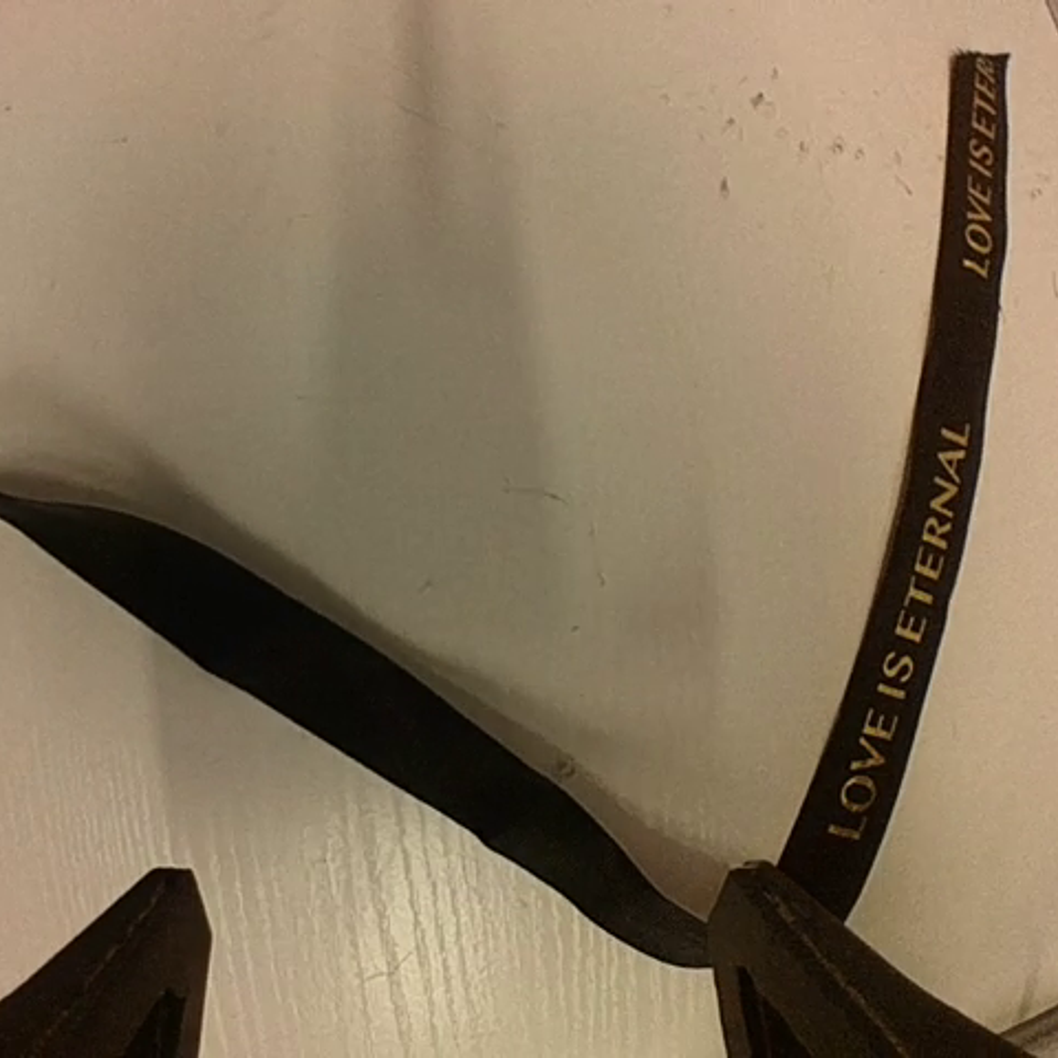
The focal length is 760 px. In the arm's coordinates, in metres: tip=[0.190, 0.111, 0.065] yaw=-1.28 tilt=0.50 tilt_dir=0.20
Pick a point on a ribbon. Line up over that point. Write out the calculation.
Ribbon: at (344, 695)
Going straight down, the gripper lands at: (452, 768)
Gap right in the image ≈ -0.023 m
Gap up in the image ≈ 0.016 m
Image right, in the arm's axes = (cos(yaw), sin(yaw)) = (cos(-1.28), sin(-1.28)) = (0.287, -0.958)
Image up, in the arm's axes = (-sin(yaw), cos(yaw)) = (0.958, 0.287)
Move = gap right · image right + gap up · image up = -0.023 · (0.287, -0.958) + 0.016 · (0.958, 0.287) = (0.009, 0.027) m
New position = tip + move = (0.190, 0.111) + (0.009, 0.027) = (0.199, 0.138) m
Length of the move = √(0.009² + 0.027²) = 0.028 m
Lined up before moving (within 0.02 m)? 0.028 ≥ 0.02, so no
